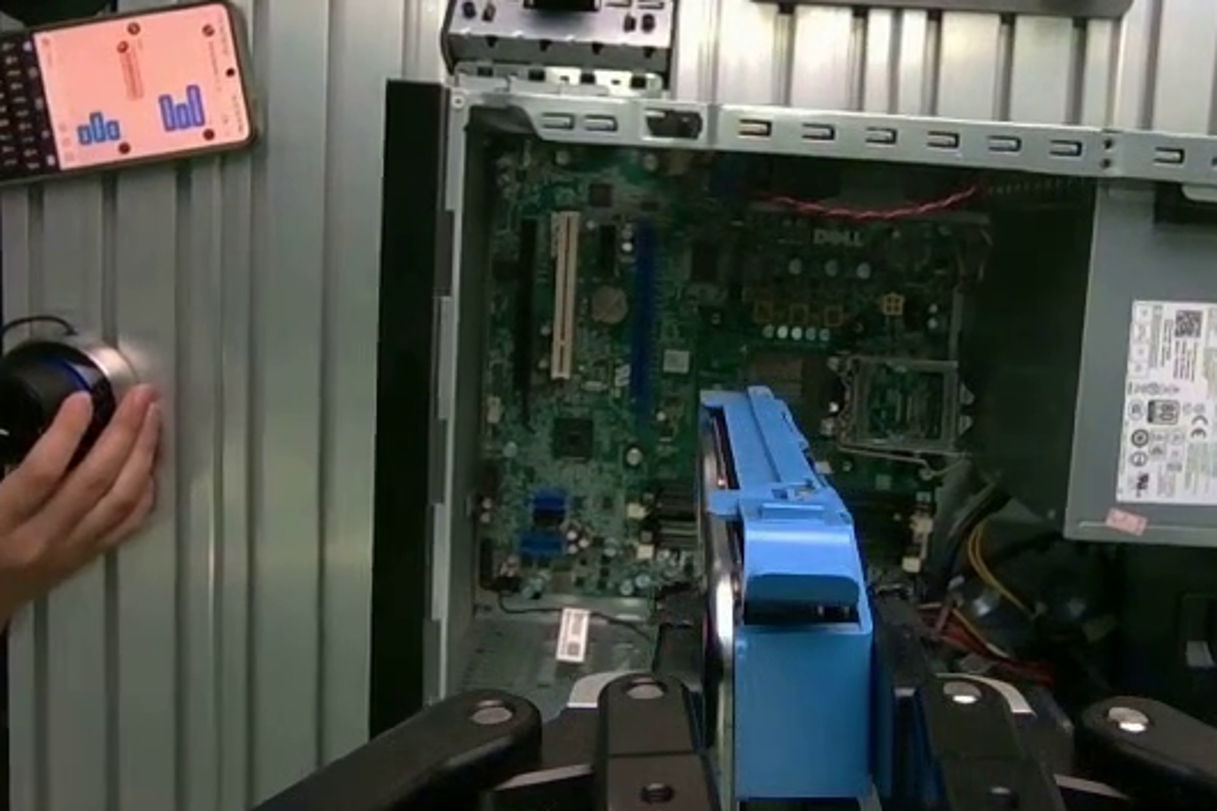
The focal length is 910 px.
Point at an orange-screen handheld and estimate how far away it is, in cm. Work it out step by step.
Pixel: (148, 86)
Endpoints: (92, 21), (115, 166)
Apparent size = √((115 − 92)² + (166 − 21)²) = 147 px
Real size ≈ 7.4 cm
Distance from the camera = focal length × real size / apparent size = 910 × 7.4 / 147 = 45.8 cm
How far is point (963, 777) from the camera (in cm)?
9.2
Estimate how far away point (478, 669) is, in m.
0.441
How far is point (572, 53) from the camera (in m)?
0.351
